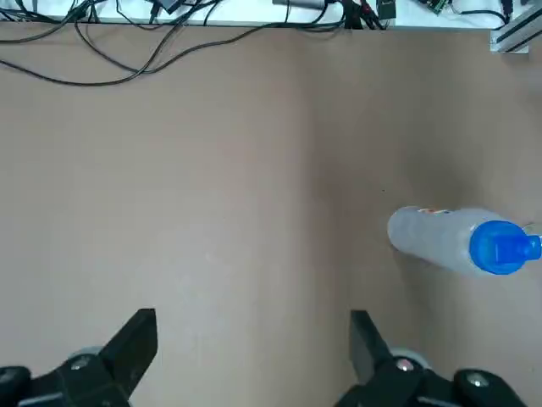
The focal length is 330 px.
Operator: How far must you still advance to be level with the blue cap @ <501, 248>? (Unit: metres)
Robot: About 0.223 m
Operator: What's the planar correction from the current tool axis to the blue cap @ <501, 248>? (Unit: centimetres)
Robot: 26.9 cm right / 2.3 cm down
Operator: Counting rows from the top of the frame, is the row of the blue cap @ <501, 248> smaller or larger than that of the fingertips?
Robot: Smaller
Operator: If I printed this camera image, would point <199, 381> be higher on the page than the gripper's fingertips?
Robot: No
